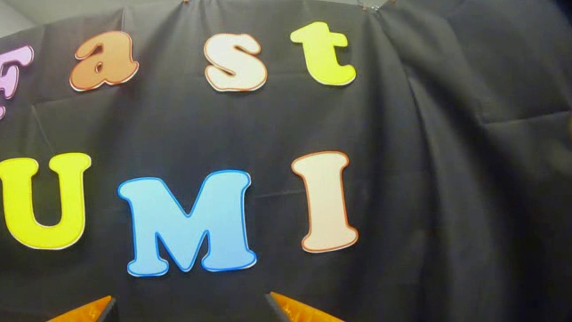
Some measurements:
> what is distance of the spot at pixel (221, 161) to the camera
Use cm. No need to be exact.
The spot at pixel (221, 161) sits about 85 centimeters away.
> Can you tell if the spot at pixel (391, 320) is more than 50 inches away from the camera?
nope
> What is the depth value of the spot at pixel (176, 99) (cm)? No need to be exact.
The camera is 87 centimeters from the spot at pixel (176, 99).
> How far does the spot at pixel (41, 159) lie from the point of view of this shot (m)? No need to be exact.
Maybe 0.66 meters.
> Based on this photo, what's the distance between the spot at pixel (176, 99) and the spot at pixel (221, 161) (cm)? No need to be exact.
Somewhere around 28 centimeters.
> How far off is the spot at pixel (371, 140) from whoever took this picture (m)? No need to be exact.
Depth: 1.04 meters.
